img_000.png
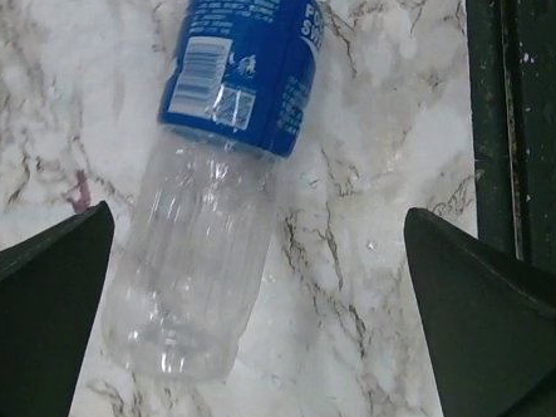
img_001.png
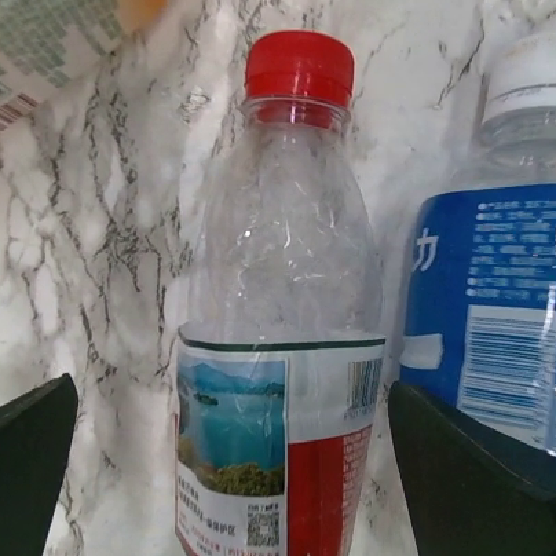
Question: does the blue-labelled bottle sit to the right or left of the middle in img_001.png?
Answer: Right

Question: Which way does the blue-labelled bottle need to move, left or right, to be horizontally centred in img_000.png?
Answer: Right

